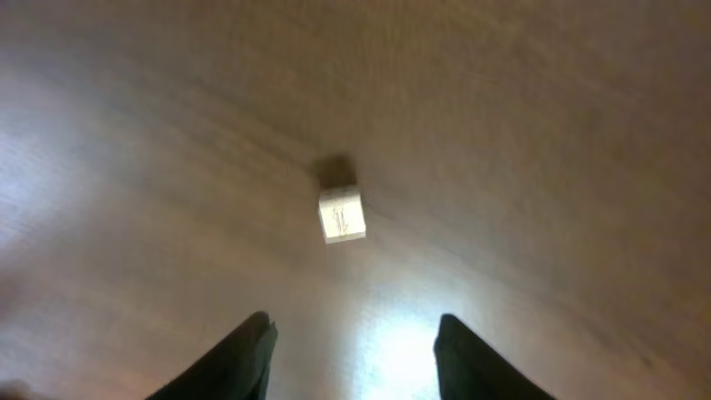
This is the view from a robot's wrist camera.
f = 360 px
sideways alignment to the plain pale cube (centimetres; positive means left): +1.0
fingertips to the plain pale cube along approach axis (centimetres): 16.2
